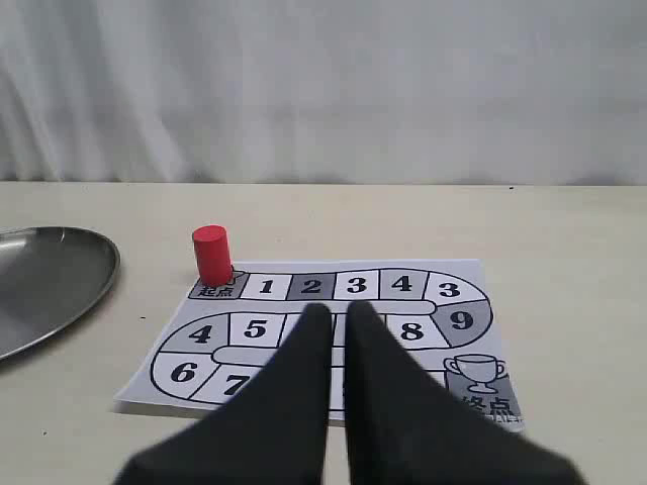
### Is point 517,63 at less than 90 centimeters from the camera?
yes

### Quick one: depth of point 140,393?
I'd say 39 centimeters.

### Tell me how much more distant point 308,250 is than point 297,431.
Point 308,250 sits 50 centimeters further back.

